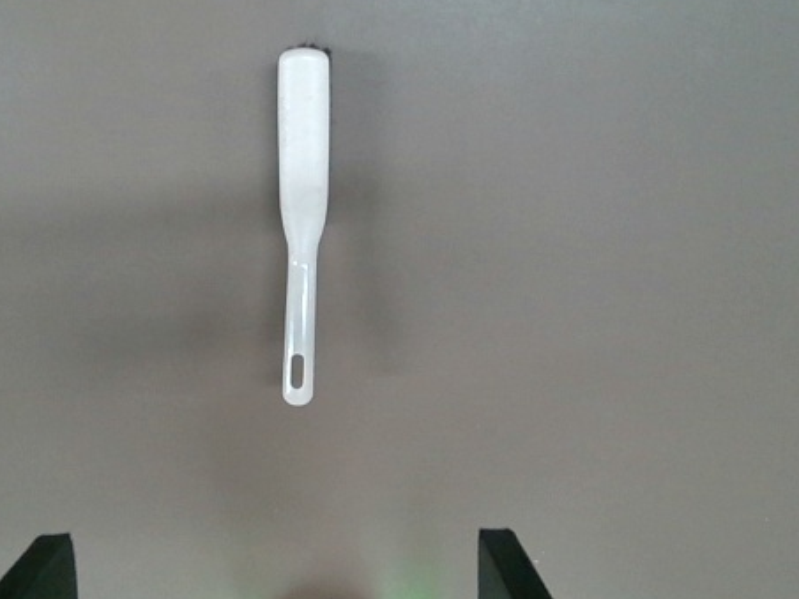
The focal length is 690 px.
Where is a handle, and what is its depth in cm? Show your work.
Position in the image: (301, 269)
Edges: (297, 405), (301, 260)
Size in the image = √((301 - 297)² + (405 - 260)²) = 145 px
Actual size ≈ 12.6 cm
Distance from the camera = focal length · actual size / size in the image = 690 · 12.6 / 145 = 60.0 cm
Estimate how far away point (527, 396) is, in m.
0.625
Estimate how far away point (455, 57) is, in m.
0.537
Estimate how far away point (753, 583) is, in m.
0.669
